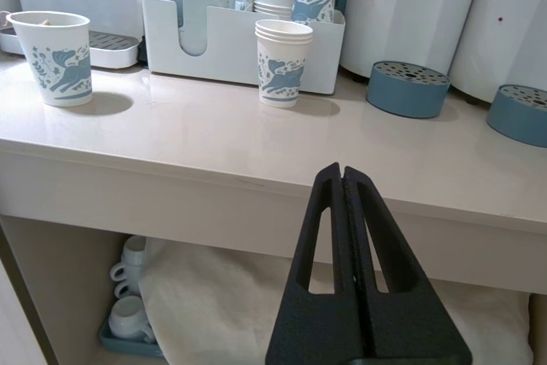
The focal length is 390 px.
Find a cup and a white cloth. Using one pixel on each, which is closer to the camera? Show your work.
Cup: at (52, 32), depth ≈ 38.5 cm
White cloth: at (211, 287), depth ≈ 66.9 cm
Depths: 38.5 < 66.9
Closer: cup
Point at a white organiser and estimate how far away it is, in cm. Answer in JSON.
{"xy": [226, 62], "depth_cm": 55.5}
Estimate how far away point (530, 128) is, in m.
0.525
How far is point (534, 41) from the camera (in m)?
0.563
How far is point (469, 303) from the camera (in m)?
0.660
